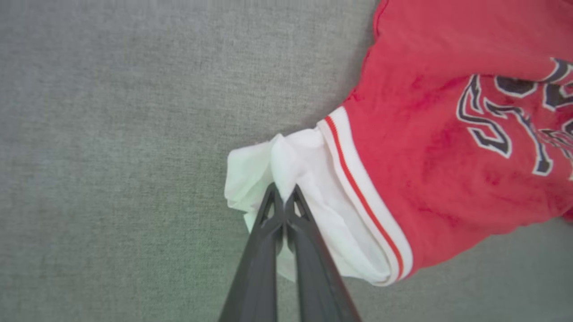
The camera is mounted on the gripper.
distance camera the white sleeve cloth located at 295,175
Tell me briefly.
0.095 metres, roughly.

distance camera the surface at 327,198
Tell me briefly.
0.110 metres, roughly.

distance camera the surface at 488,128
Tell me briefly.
0.138 metres, roughly.

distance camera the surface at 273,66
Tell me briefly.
0.129 metres, roughly.

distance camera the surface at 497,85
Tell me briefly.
0.150 metres, roughly.

